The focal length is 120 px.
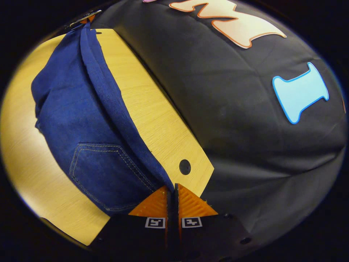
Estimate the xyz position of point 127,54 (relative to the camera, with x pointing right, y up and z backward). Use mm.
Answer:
(-189, 354, -355)

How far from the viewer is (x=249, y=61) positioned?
0.195m

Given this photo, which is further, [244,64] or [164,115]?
[164,115]

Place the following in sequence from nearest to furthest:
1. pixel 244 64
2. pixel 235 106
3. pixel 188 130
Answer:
1. pixel 244 64
2. pixel 235 106
3. pixel 188 130

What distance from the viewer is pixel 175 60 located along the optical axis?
295 mm

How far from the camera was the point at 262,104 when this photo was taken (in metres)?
0.240

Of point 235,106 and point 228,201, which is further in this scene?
point 228,201

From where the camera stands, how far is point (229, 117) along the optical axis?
319mm

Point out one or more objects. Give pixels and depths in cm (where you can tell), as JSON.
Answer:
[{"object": "jeans", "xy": [86, 127]}, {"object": "cloth wall", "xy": [250, 120], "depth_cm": 28.6}, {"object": "back pocket", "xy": [104, 175]}, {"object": "table", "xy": [144, 105], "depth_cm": 34.0}]

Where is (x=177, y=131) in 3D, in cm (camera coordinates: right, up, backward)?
(1.2, -0.1, -40.8)

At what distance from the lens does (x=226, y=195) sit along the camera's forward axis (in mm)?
505

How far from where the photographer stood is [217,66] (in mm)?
245

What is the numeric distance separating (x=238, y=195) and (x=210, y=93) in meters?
0.574

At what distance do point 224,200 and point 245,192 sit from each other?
12.4 centimetres

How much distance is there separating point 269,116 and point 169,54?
0.361 meters

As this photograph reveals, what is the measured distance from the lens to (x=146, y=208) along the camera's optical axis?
0.078 meters

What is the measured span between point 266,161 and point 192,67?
471mm

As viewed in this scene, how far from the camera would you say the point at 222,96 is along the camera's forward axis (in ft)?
0.953
